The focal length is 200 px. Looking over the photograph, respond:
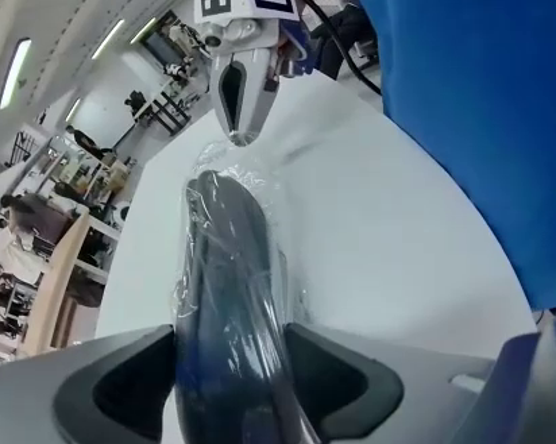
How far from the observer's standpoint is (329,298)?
0.181 meters

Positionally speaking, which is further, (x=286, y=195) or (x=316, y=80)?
(x=316, y=80)

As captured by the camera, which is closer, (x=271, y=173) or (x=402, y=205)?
(x=402, y=205)

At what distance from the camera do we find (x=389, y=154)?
22.8 centimetres

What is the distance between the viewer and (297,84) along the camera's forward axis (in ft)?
1.340

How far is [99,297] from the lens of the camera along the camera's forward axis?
62.60 inches

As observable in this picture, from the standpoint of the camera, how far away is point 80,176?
289.1 centimetres

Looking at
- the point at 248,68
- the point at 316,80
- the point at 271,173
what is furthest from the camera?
the point at 316,80

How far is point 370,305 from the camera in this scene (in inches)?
6.44

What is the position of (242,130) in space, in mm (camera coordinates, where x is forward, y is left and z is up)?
(203, 35, 98)

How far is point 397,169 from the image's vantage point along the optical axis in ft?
0.706

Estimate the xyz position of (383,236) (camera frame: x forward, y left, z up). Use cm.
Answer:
(18.9, -9.9, -1.3)

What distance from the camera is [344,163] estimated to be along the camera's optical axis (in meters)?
0.250

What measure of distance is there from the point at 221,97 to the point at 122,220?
220.1 centimetres

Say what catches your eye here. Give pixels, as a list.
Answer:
- bagged footwear (236, 331)

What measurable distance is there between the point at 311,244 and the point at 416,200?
0.373ft

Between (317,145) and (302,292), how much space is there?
0.202 metres

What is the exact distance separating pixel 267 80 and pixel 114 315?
480mm
